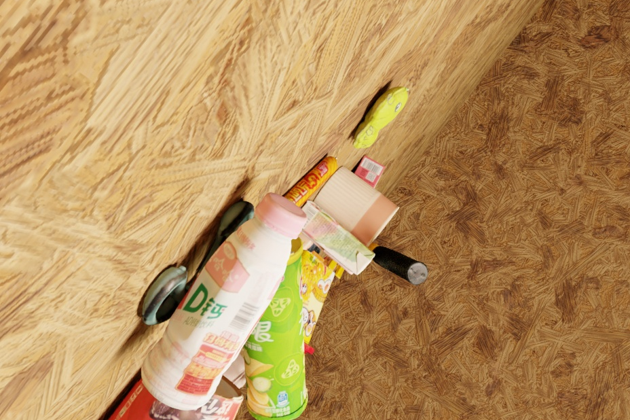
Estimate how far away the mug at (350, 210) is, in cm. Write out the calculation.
Edge pixels: (326, 182), (383, 228)
Actual span: about 11.2 cm
Span in pixels = sqrt((383 - 326)^2 + (228 - 182)^2) = 73 px
Focal length: about 620 px
Distance = focal length * actual span / span in pixels = 620 * 11.2 / 73 = 95.1 cm
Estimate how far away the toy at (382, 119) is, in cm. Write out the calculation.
Edge pixels: (405, 87), (353, 146)
Actual span: about 10.2 cm
Span in pixels = sqrt((405 - 353)^2 + (146 - 87)^2) = 79 px
Distance = focal length * actual span / span in pixels = 620 * 10.2 / 79 = 80.1 cm
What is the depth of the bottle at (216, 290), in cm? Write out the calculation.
Edge pixels: (287, 199), (163, 403)
Actual span: about 20.3 cm
Span in pixels = sqrt((287 - 163)^2 + (403 - 199)^2) = 239 px
Distance = focal length * actual span / span in pixels = 620 * 20.3 / 239 = 52.7 cm
